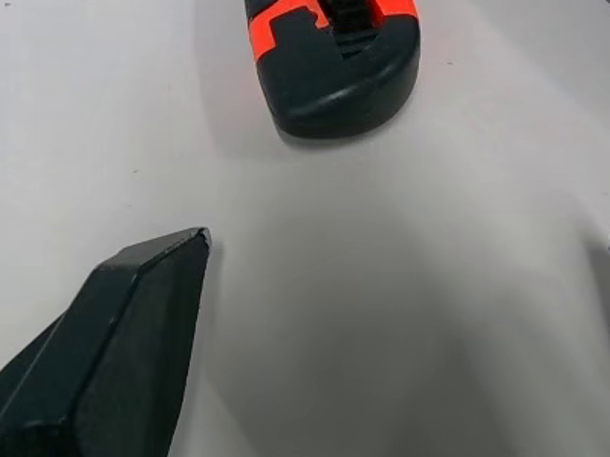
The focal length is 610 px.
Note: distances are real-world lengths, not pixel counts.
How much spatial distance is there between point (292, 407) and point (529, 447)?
36 millimetres

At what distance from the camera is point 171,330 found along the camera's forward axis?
9.0 centimetres

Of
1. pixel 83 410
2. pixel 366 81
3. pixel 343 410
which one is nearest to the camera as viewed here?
pixel 83 410

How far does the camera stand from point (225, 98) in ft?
0.428

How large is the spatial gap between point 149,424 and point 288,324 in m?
0.029

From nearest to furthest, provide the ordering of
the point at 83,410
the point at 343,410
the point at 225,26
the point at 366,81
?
the point at 83,410 → the point at 343,410 → the point at 366,81 → the point at 225,26

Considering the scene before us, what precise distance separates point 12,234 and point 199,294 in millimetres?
39

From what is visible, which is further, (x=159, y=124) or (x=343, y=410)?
(x=159, y=124)

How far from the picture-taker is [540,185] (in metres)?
0.111

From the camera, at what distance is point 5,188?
122 millimetres

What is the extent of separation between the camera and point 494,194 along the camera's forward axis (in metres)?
0.111

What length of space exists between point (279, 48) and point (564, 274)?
70 millimetres

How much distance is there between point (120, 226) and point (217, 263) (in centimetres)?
2.1

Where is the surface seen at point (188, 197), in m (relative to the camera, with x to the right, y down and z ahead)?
(-0.022, -0.006, 0.116)

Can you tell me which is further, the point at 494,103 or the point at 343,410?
the point at 494,103

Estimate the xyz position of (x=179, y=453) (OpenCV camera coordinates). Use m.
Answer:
(-0.019, 0.034, 0.092)

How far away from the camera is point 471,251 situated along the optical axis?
0.105 metres

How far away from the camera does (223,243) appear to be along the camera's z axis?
0.111 meters

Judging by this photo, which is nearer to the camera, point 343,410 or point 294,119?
point 343,410

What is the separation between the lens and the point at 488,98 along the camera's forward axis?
0.403 ft

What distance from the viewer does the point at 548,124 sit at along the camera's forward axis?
0.118 m

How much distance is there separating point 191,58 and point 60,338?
0.085 metres

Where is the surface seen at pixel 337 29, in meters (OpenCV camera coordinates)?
(0.007, -0.042, 0.125)
